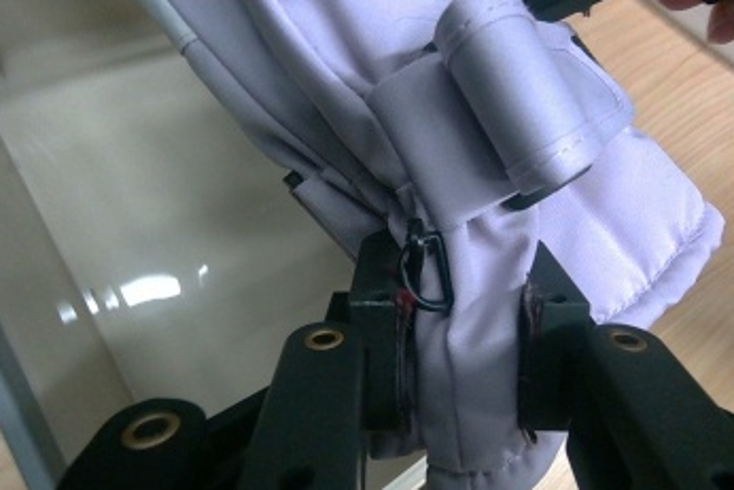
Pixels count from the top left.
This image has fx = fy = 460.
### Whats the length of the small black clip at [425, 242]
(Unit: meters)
0.018 m.

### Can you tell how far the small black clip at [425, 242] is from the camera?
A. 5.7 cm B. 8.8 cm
B. 8.8 cm

